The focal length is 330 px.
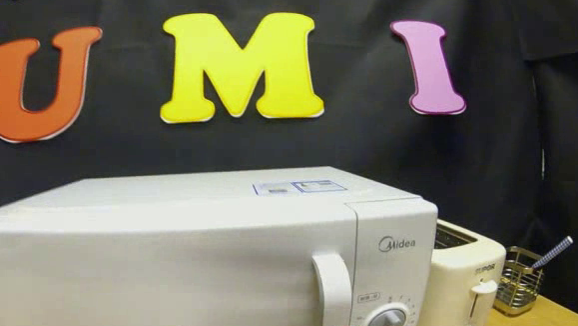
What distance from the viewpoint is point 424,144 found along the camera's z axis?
70.2cm

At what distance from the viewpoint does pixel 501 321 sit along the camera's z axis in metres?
0.35

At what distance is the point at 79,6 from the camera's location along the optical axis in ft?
1.82

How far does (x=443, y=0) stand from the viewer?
2.400 feet

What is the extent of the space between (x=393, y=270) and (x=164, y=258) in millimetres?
161

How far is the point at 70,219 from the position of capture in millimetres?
178

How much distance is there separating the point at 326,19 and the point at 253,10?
0.17 meters

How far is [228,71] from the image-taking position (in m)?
0.64

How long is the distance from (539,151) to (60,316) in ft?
3.64

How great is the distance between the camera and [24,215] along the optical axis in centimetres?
18.3

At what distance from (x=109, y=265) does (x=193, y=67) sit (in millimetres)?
551

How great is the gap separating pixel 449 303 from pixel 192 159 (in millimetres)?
528

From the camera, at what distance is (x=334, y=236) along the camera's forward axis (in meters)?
0.20

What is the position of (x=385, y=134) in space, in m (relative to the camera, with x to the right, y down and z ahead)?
(0.214, -0.074, 0.682)

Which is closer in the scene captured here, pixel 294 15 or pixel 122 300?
pixel 122 300

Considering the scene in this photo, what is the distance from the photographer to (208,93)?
2.077 feet

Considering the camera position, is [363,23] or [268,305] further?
[363,23]

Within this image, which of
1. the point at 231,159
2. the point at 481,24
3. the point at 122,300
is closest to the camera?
the point at 122,300

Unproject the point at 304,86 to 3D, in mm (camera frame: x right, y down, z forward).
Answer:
(36, -187, 668)

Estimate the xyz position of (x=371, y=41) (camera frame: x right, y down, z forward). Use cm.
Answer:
(19.8, -32.9, 69.3)

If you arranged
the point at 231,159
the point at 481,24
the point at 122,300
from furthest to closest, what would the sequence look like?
the point at 481,24 → the point at 231,159 → the point at 122,300

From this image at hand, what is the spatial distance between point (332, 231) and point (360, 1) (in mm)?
727
